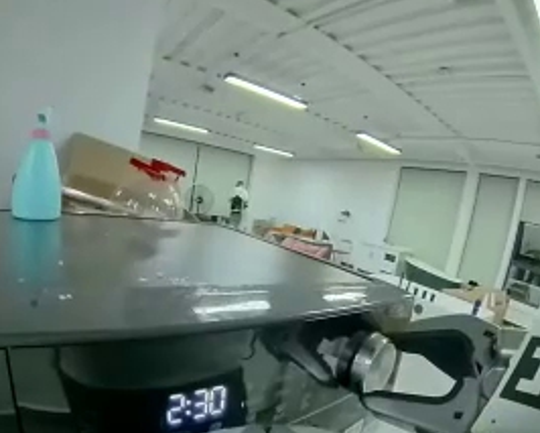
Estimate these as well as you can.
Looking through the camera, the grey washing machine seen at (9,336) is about 11 cm away.
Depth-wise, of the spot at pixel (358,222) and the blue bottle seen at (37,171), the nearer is the blue bottle seen at (37,171).
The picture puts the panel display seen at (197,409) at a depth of 16 cm.
